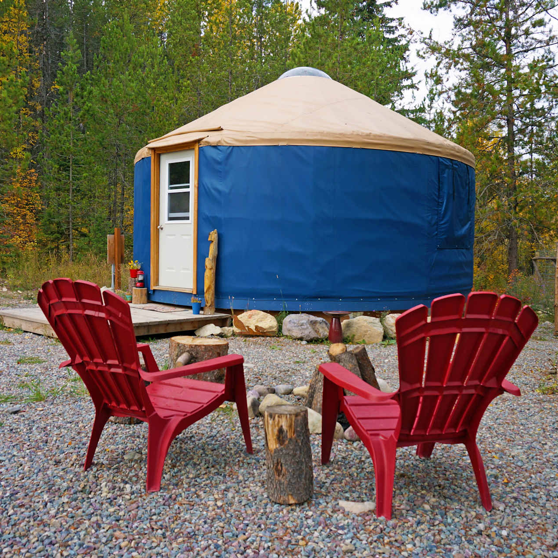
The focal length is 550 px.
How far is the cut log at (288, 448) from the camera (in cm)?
193.7
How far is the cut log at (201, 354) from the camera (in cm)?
314.8
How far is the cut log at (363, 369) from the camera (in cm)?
286.5
